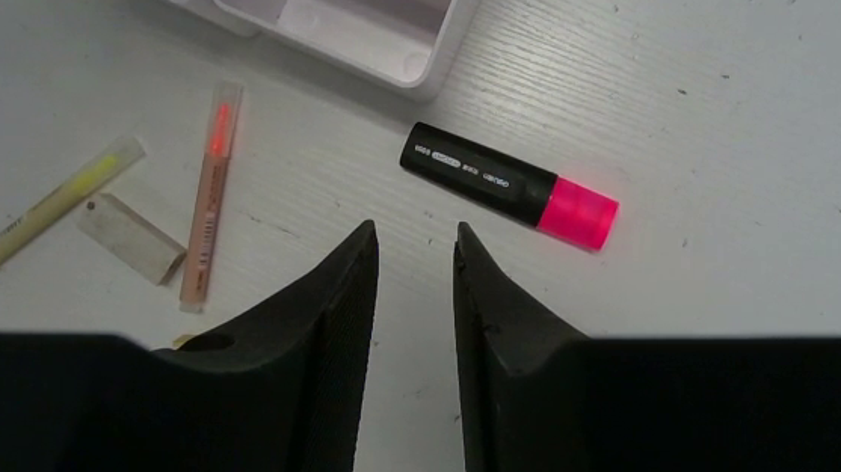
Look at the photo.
Along its longest axis, how long is the black-pink marker? [mm] Roughly is fine. approx. 105 millimeters
How wide is the pale eraser block, so I know how far to open the claw? [mm] Roughly is fine. approx. 23 millimeters
Whats the length of the pale eraser block
[mm] Roughly is fine. approx. 57 millimeters
Before I do anything, I need to know how wide the black-pink marker is. [mm] Roughly is fine. approx. 26 millimeters
Estimate depth: the black-pink marker. [mm] Roughly is fine. approx. 281 millimeters
